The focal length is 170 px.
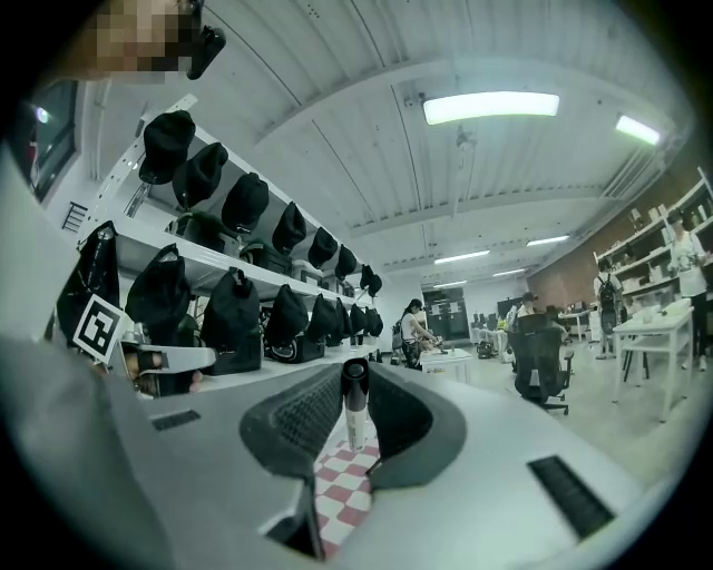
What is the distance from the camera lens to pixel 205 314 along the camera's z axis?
1.211 feet

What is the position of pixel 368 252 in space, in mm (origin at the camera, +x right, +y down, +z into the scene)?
(279, -680, 3739)

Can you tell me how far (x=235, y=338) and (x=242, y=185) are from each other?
0.50 metres

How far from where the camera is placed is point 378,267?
4.38 meters

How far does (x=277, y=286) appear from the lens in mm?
676

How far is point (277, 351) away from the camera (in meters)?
0.90

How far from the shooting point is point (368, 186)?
77.00 inches

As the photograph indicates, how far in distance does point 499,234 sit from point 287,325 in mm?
4275

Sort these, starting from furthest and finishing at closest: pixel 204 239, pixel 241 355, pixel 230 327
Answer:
pixel 241 355 → pixel 204 239 → pixel 230 327

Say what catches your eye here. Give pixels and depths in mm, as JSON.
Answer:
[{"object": "pen", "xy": [354, 406], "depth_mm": 100}]

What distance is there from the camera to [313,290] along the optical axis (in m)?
0.87

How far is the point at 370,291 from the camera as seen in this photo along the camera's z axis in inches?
70.65

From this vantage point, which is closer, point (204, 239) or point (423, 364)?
point (204, 239)

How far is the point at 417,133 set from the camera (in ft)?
4.07

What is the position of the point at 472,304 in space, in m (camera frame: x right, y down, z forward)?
(3.038, 0.579, 3.827)

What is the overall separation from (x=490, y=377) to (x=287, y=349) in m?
3.44

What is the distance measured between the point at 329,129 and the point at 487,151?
1.72 m

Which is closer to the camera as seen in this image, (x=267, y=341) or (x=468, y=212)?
(x=267, y=341)
